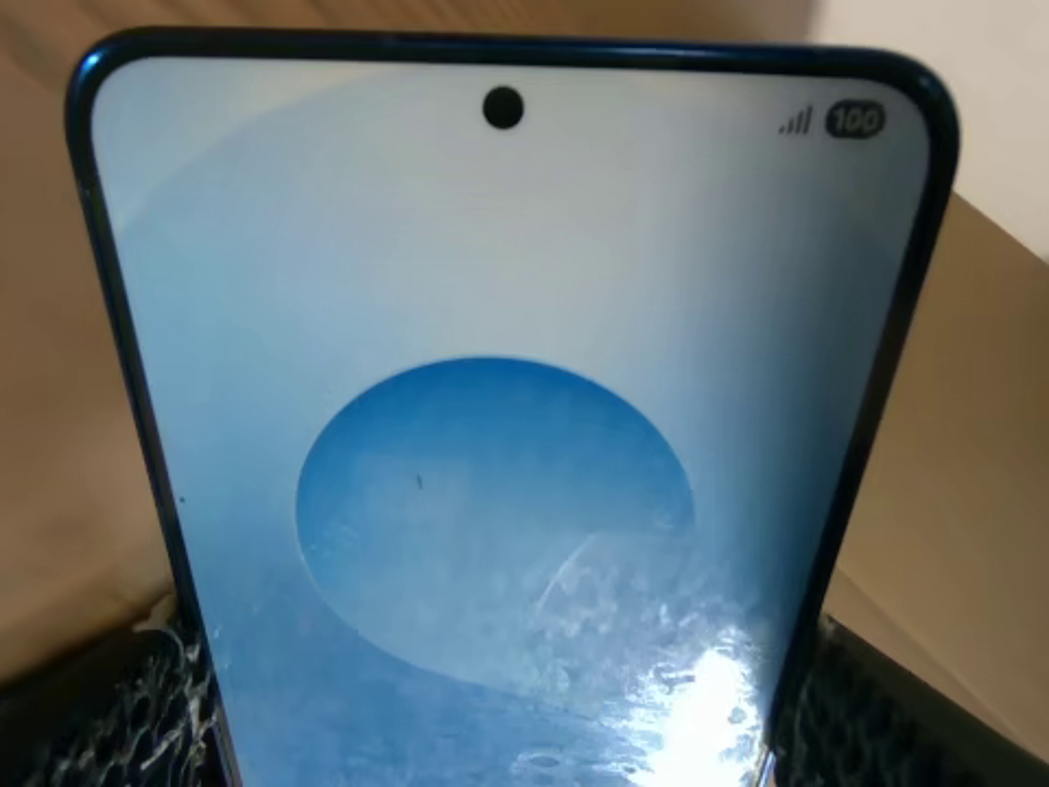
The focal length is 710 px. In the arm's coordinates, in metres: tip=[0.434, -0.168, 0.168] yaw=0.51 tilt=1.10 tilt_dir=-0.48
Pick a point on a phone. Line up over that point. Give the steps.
Phone: pixel (514, 269)
Going straight down, the gripper lands at: (497, 645)
Error right in the picture ≈ 0.026 m
Error up in the picture ≈ 0.040 m
Picture right, in the arm's axes = (cos(yaw), sin(yaw)) = (cos(0.51), sin(0.51)) = (0.873, 0.488)
Picture up, in the arm's axes = (-sin(yaw), cos(yaw)) = (-0.488, 0.873)
Move = error right · picture right + error up · picture up = 0.026 · (0.873, 0.488) + 0.040 · (-0.488, 0.873) = (0.003, 0.048) m
Goal = tip + move = (0.434, -0.168) + (0.003, 0.048) = (0.437, -0.120) m
Distance to move = √(0.003² + 0.048²) = 0.048 m
Lined up to begin with (within 0.02 m)? 0.048 ≥ 0.02, so no
